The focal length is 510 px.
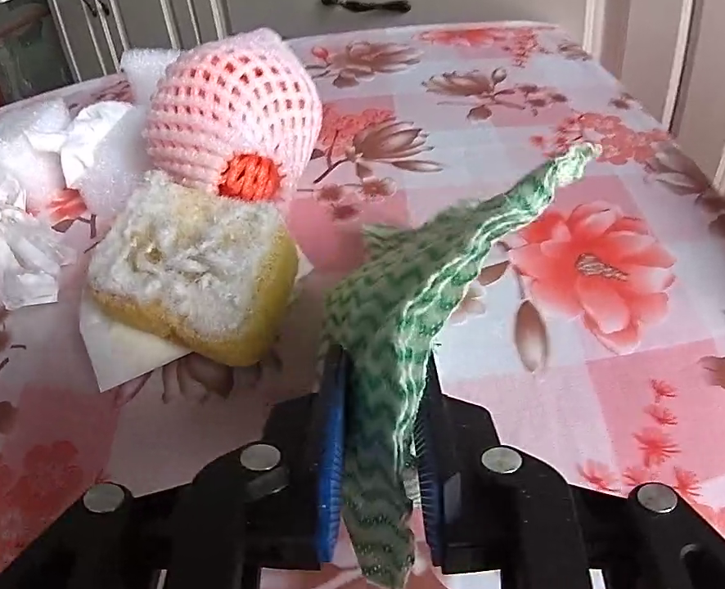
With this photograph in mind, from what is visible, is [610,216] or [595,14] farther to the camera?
[595,14]

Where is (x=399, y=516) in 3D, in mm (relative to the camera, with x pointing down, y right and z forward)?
(48, 8, 101)

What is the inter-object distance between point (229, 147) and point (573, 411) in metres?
0.157

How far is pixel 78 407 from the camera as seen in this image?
17.4cm

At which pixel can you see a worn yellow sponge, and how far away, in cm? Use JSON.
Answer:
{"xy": [194, 272], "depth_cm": 15.0}

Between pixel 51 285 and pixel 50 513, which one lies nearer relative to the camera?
pixel 50 513

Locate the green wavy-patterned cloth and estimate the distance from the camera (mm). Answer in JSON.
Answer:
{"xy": [431, 272], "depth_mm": 95}

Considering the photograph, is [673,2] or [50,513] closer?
[50,513]

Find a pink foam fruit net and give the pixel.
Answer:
(231,117)

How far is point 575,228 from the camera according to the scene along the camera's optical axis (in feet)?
0.701

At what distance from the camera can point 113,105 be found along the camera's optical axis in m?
0.278

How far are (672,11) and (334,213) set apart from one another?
36.3 centimetres

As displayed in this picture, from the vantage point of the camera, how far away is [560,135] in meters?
0.268

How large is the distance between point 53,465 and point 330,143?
0.222m

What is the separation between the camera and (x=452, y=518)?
0.072 m

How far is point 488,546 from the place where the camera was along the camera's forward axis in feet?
0.224

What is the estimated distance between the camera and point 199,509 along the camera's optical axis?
0.223 ft

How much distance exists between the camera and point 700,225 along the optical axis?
0.205 metres

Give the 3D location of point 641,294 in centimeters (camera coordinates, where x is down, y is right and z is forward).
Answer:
(0.3, 11.3, 18.3)

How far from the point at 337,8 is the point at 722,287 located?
550 millimetres
